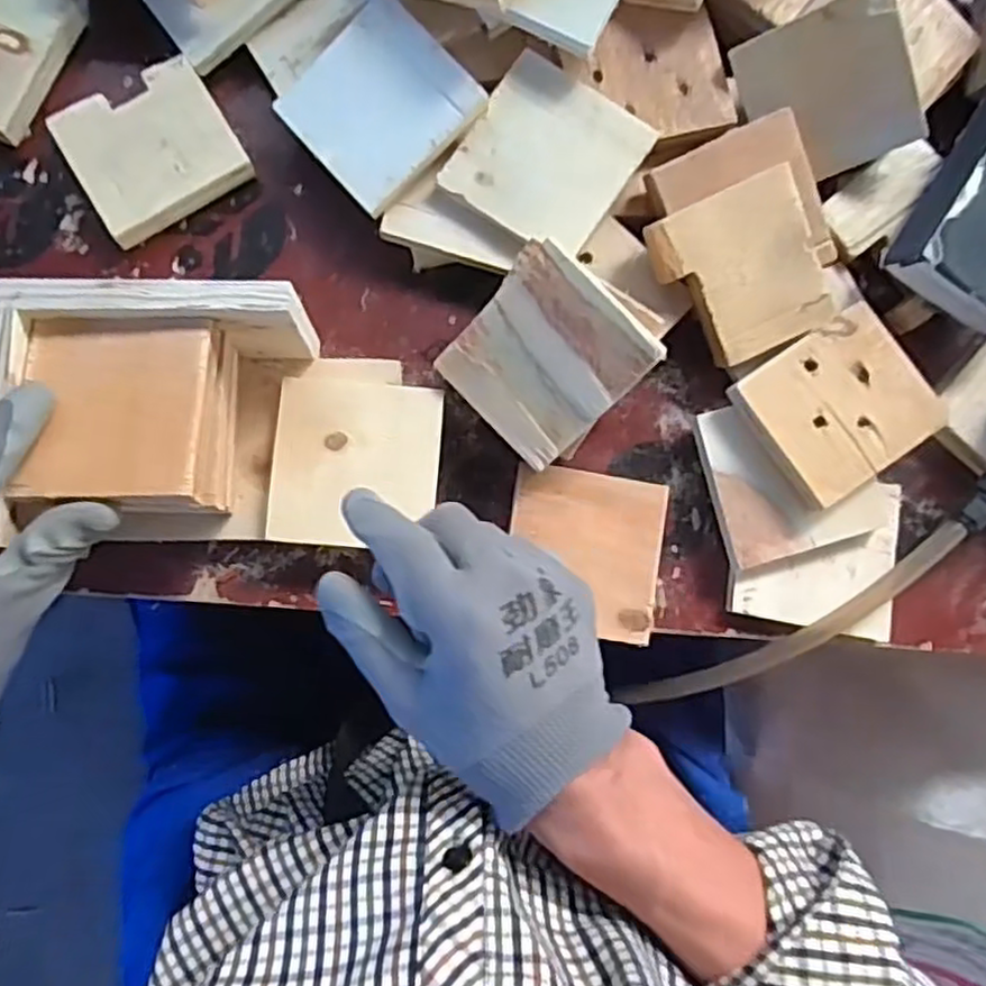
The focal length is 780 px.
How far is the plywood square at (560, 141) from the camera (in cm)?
43.9
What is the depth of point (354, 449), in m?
0.423
